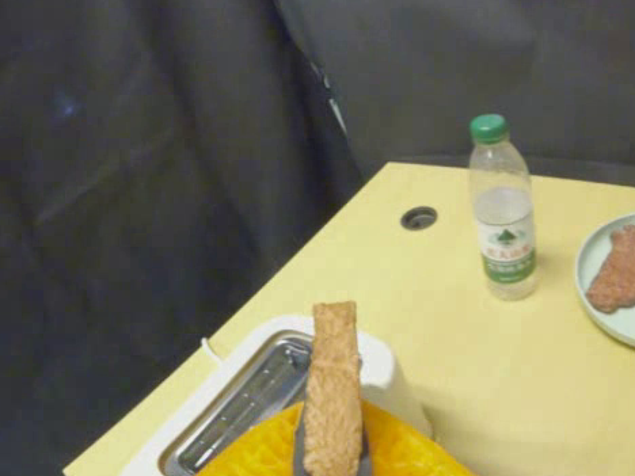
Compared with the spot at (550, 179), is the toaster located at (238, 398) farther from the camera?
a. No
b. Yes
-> a
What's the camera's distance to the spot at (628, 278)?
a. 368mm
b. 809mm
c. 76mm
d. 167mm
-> a
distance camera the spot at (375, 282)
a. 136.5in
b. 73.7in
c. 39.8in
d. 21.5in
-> d
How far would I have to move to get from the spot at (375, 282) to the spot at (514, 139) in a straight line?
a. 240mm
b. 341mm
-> b
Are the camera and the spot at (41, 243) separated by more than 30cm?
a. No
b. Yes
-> b
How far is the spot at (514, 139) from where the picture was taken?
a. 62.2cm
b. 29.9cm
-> a
